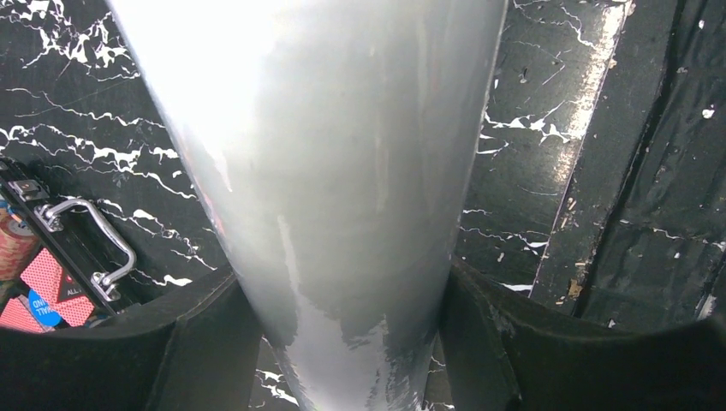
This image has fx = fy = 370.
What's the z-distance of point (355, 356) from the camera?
0.100m
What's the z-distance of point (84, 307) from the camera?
0.392m
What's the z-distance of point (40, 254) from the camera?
0.394m
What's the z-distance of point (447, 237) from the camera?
0.087m
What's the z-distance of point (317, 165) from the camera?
0.060m
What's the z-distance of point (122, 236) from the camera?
0.389m
